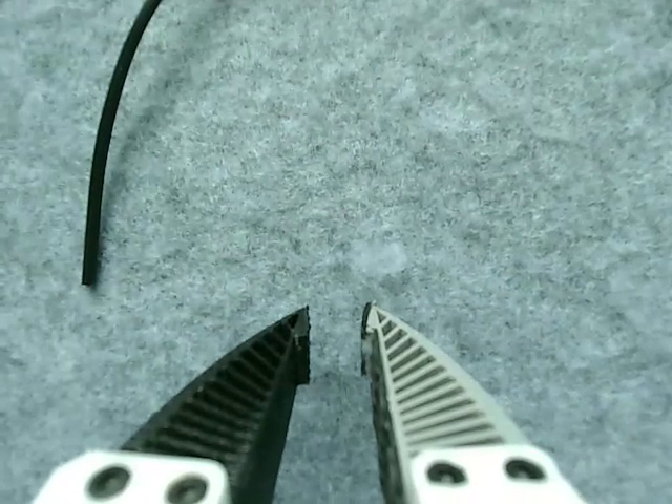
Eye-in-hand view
What depth does the camera see the point at x=436, y=280 at? Give it in inches. Number only. 5.3
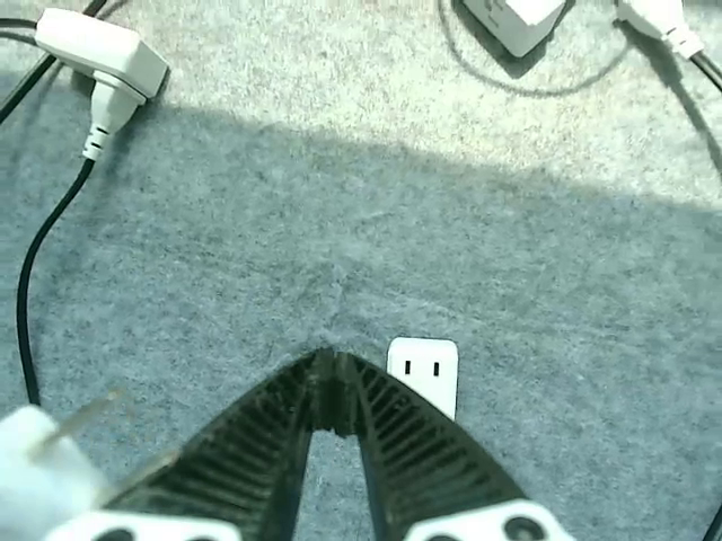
What depth does the camera see the point at x=562, y=100 at? Give it in inches. Number only. 9.3
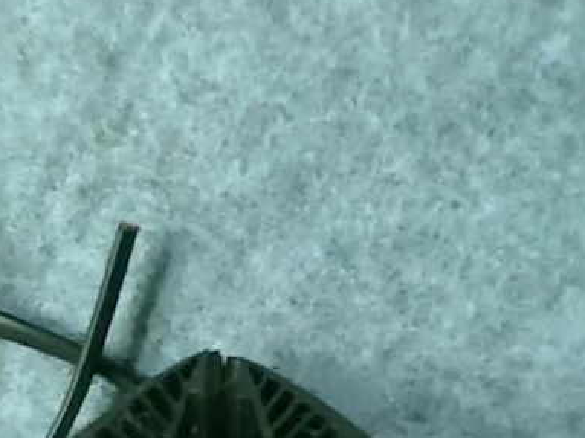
What depth does the camera see the point at x=422, y=237 at? Give it in inches. Number only. 4.8
